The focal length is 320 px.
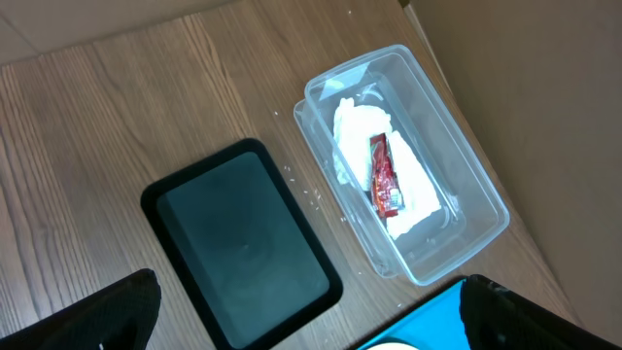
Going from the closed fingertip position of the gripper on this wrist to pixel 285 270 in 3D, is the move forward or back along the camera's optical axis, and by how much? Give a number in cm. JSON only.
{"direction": "forward", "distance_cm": 37.5}

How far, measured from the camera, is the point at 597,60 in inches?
15.01

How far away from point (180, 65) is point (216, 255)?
11.96 inches

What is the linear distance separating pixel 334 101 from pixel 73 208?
1.370 ft

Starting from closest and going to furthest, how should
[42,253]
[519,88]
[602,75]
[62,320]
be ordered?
[62,320], [602,75], [42,253], [519,88]

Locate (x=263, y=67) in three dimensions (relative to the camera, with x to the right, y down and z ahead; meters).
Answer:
(-0.081, -0.184, 0.534)

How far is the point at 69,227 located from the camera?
0.424 m

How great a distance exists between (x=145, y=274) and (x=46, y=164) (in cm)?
47.4

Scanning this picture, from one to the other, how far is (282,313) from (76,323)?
1.408 ft

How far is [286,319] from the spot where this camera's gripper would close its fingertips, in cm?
40.3

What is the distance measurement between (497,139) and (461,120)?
7.4 centimetres

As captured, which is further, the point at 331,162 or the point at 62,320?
the point at 331,162

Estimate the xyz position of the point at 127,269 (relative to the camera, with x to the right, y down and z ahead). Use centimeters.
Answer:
(-25.2, 12.8, 42.8)

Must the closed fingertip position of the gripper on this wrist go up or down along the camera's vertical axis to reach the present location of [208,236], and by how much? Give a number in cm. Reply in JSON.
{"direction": "down", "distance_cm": 5.4}

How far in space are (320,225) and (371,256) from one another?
98 millimetres

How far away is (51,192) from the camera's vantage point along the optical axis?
42.8 centimetres

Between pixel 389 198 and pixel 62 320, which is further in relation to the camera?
pixel 389 198

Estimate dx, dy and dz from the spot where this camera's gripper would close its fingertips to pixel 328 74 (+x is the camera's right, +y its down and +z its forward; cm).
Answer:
(2.5, -17.9, 35.5)

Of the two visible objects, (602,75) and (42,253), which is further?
(42,253)

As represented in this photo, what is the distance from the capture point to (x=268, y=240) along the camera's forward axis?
18.65 inches

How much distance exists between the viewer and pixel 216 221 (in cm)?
46.4

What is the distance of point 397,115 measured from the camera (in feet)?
1.852

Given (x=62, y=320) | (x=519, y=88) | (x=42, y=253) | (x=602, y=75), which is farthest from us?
(x=519, y=88)

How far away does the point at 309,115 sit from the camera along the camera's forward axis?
51.3cm

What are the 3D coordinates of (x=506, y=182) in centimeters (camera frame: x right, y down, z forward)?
(36.2, 1.1, 58.3)

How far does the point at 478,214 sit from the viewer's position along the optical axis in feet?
1.644

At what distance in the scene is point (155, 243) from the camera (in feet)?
1.450
